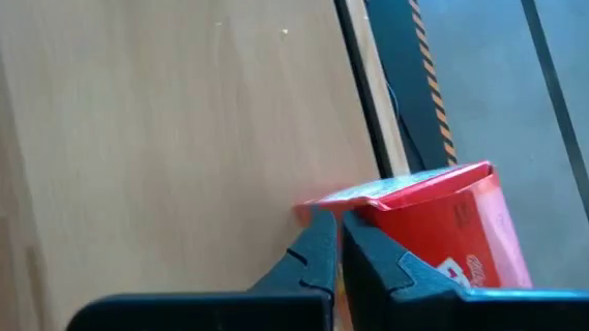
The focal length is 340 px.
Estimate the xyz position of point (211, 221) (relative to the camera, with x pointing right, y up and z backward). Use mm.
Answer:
(-49, -33, -201)

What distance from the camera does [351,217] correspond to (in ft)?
0.314

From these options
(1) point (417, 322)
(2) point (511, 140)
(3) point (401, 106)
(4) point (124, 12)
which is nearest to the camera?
(1) point (417, 322)

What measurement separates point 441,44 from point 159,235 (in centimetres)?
139.5

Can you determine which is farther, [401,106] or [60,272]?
[401,106]

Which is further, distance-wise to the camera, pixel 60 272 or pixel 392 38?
pixel 392 38

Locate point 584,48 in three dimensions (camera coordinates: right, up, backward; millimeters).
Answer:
(1317, 534, -1443)

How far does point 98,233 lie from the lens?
18.9 centimetres

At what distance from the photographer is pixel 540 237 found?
127.8cm

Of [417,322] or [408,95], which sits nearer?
[417,322]

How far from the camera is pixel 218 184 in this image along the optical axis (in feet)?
0.670

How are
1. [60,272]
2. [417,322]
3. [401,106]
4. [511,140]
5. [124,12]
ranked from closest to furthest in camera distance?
1. [417,322]
2. [60,272]
3. [124,12]
4. [401,106]
5. [511,140]

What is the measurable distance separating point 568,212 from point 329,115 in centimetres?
158.1

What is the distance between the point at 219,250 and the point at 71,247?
78 millimetres

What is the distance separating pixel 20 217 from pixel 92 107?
0.070 meters

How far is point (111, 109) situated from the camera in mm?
199

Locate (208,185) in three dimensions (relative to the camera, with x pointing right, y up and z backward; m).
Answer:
(-0.051, -0.012, -0.203)

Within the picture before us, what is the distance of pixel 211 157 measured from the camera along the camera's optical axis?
0.206 meters

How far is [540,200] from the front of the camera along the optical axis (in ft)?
4.264

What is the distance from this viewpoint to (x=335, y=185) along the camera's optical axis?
216 mm

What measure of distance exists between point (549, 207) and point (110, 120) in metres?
1.604

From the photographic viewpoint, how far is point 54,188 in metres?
0.188

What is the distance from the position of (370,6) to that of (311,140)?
1196mm
